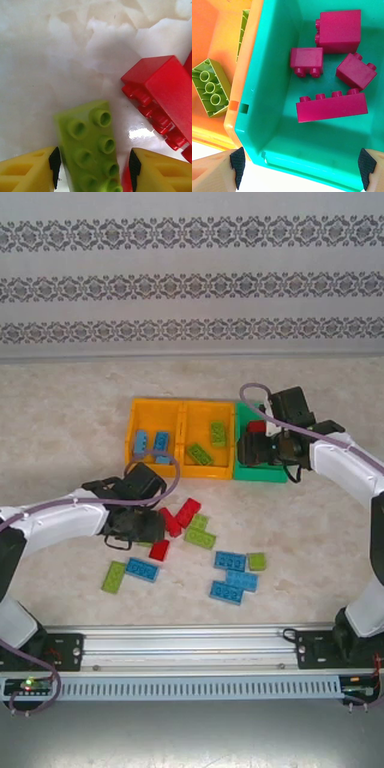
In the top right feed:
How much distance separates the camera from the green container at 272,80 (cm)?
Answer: 13.5 cm
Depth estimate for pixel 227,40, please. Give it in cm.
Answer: 21.5 cm
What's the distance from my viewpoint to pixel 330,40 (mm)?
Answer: 147 mm
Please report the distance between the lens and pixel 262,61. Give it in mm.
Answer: 114 mm
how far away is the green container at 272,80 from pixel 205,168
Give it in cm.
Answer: 8.2 cm
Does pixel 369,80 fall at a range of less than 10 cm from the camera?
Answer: Nope
